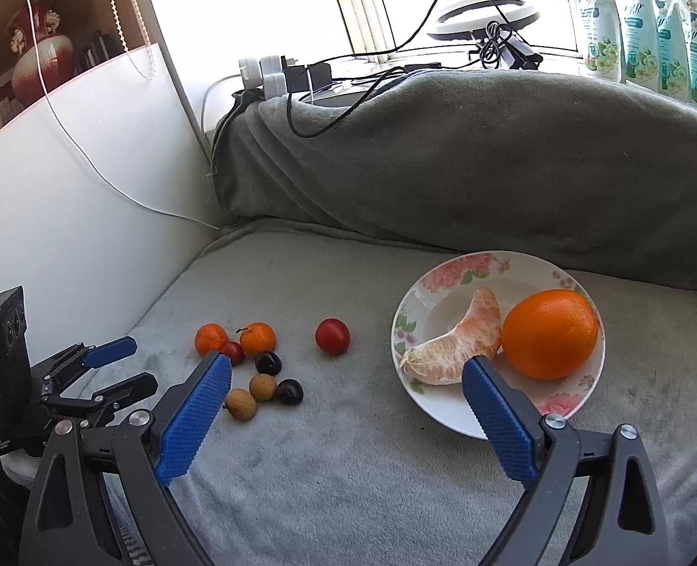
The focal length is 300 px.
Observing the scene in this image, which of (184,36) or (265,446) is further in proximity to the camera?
(184,36)

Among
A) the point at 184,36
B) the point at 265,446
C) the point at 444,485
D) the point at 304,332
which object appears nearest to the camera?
the point at 444,485

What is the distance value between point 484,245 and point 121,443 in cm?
33.4

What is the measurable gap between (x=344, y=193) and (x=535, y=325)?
255 mm

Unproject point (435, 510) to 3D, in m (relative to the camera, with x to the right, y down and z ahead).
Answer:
(0.057, 0.149, 0.150)

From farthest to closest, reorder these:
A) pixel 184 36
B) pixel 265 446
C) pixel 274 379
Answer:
pixel 184 36 → pixel 274 379 → pixel 265 446

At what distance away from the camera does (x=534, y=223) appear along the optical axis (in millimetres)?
257

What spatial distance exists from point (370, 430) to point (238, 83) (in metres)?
0.58

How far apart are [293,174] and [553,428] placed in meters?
0.38

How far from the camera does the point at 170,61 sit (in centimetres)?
33.4

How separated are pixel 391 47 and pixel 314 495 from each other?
117.0 cm

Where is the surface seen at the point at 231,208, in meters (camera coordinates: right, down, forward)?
(-0.195, -0.123, 0.467)

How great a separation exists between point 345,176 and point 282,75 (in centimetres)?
18.1

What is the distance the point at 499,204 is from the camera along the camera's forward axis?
25.8 centimetres

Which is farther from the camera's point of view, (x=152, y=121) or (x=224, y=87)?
(x=224, y=87)

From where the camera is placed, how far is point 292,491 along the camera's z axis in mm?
182

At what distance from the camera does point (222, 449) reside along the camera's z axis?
0.22 m

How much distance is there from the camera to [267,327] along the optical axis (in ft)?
0.96

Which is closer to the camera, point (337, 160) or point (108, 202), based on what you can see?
point (337, 160)

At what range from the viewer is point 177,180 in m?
0.43

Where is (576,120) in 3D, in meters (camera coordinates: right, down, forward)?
(0.185, -0.129, 0.164)

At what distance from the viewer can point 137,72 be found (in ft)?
0.98

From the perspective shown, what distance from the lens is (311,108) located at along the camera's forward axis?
270mm
